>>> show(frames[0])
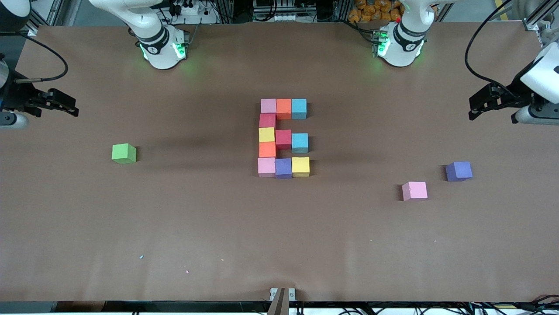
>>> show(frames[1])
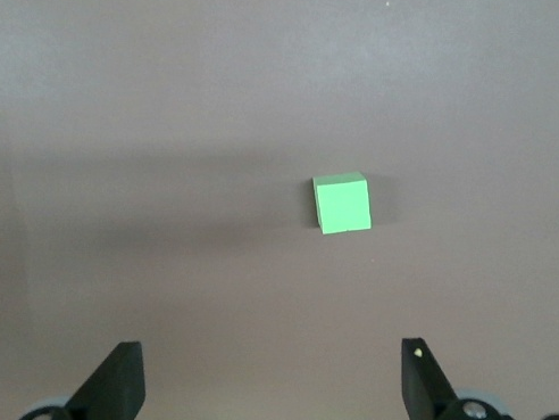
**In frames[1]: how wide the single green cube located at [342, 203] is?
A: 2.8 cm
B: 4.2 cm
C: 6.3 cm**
C

